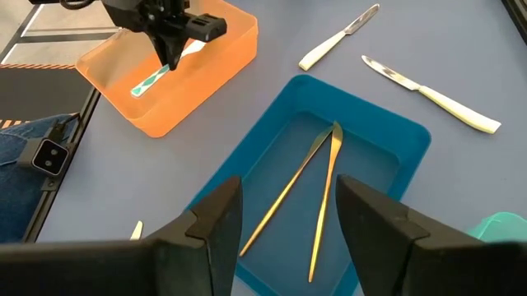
The horizontal offset in the image from the tool tip to the blue tray at (x=387, y=135) is 16 centimeters to the right.
The blue tray at (x=387, y=135) lies ahead of the gripper tips, along the gripper axis, by 24 centimeters.
